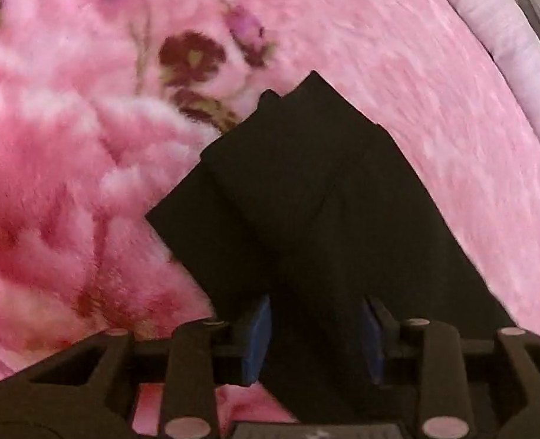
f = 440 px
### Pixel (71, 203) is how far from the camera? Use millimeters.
137

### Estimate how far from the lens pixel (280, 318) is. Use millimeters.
164

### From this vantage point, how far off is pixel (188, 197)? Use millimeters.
167

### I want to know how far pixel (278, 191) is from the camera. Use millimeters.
180

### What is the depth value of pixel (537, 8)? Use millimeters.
766

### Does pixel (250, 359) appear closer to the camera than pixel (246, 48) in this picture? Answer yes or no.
yes

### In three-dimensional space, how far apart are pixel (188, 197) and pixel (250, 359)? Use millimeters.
83

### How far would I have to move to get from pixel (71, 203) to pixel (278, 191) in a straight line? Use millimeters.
82

